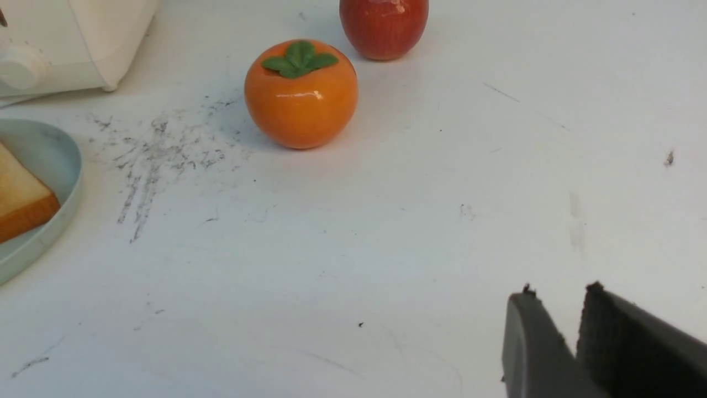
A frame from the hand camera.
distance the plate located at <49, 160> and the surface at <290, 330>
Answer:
approximately 240 millimeters
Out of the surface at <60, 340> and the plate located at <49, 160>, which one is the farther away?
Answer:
the plate located at <49, 160>
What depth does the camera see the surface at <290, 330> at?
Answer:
approximately 261 millimeters
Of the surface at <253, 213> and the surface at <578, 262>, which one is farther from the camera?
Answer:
the surface at <253, 213>
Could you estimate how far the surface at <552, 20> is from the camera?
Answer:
approximately 529 millimeters
